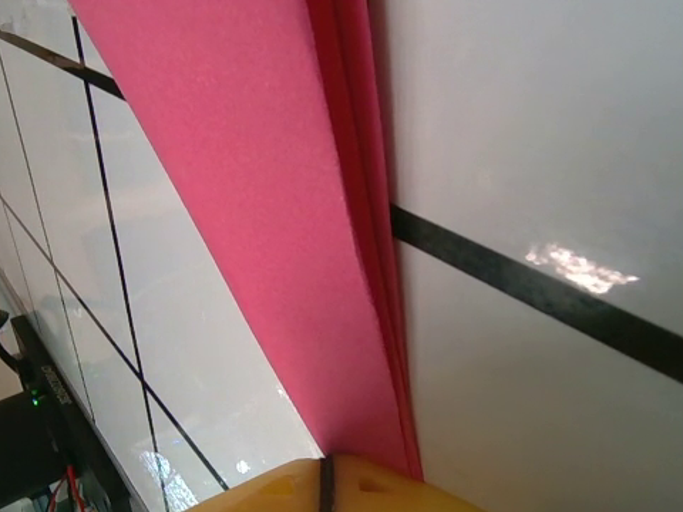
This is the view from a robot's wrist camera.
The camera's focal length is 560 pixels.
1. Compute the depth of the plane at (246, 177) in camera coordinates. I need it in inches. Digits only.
3.1
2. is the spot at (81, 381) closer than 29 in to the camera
yes
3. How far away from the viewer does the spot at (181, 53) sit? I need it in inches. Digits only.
3.1
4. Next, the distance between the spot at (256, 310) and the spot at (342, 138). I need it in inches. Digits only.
1.6
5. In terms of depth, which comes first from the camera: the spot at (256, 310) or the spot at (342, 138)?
spot at (342, 138)
